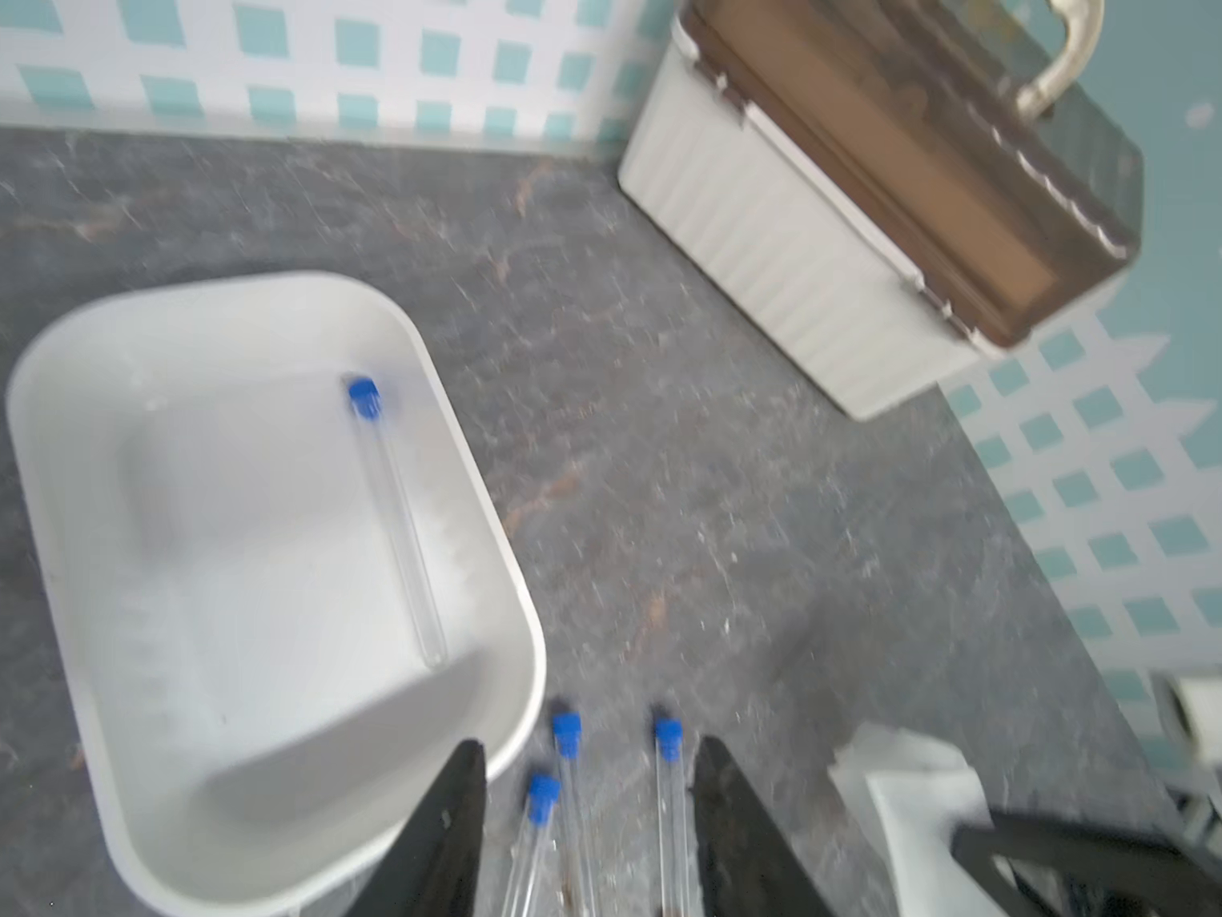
| distance camera to the white tray at (x=270, y=722) | 0.25 m. |
| the white tray at (x=270, y=722) max extent | 0.25 m. |
| the test tube at (x=371, y=418) depth | 0.32 m. |
